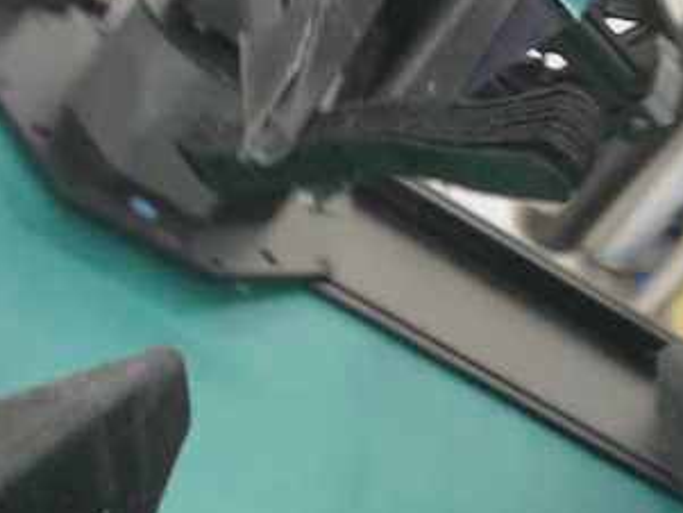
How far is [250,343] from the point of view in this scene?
28.20 inches

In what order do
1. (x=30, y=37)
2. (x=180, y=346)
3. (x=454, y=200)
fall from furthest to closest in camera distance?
(x=454, y=200) → (x=30, y=37) → (x=180, y=346)

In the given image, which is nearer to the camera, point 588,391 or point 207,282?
point 207,282

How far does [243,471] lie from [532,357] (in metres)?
0.280

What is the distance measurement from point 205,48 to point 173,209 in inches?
3.12

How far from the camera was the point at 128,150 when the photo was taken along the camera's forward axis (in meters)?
0.724

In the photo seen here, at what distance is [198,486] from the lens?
61.5cm

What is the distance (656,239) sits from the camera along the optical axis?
2.977 metres

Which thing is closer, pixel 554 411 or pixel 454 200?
pixel 554 411

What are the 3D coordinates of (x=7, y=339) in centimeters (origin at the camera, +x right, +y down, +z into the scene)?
(-13.8, 3.5, 62.1)

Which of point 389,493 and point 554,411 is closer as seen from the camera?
point 389,493

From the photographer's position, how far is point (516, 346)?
86.8 centimetres

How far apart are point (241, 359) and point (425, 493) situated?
10.9cm

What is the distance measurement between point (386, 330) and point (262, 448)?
0.153m

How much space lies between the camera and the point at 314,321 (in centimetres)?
76.4

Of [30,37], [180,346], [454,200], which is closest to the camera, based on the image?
[180,346]

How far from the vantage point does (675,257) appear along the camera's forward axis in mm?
2758

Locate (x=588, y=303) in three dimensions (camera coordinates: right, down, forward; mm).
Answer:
(159, 30, 941)

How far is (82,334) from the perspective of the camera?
2.132 ft

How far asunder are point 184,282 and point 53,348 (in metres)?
0.107

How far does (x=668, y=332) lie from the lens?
970mm

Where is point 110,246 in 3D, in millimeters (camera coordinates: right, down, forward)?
(-110, -5, 712)

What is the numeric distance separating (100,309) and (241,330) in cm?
7.8
